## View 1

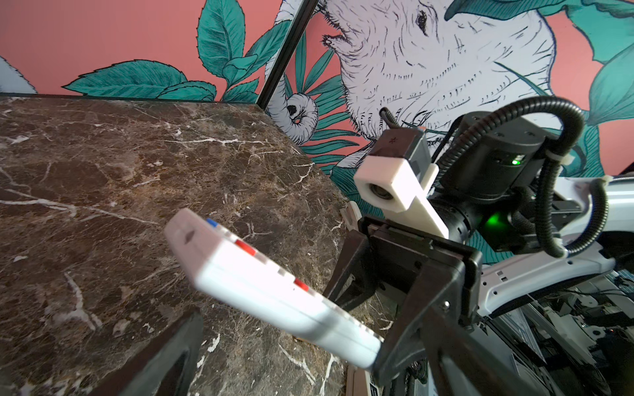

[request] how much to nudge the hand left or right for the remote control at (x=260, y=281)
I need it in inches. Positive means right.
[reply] -0.6
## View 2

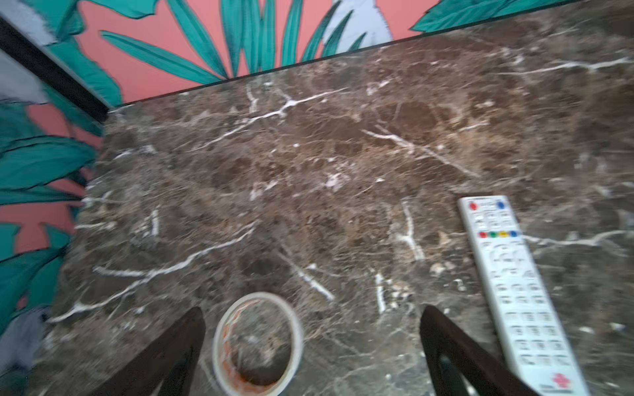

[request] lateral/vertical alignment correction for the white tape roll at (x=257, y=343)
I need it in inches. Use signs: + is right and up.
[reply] -2.2, -6.5
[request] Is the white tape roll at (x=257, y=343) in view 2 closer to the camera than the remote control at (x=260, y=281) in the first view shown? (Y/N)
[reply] N.
